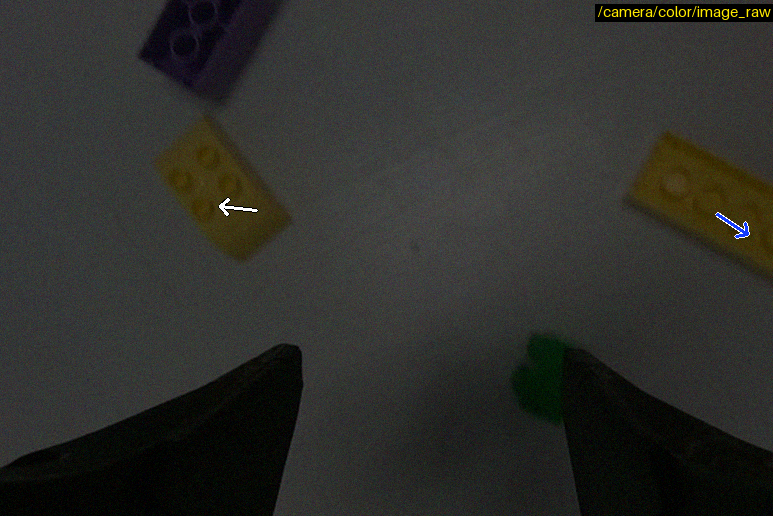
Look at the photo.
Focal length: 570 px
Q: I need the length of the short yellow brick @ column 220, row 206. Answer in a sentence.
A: In real life, the short yellow brick @ column 220, row 206 is about 5.8 centimeters long.
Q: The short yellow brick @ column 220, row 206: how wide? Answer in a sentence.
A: Edge to edge, the short yellow brick @ column 220, row 206 spans 3.4 centimeters.
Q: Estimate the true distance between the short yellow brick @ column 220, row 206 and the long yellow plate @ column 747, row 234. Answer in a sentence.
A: The short yellow brick @ column 220, row 206 and the long yellow plate @ column 747, row 234 sit about 22.4 centimeters from each other.
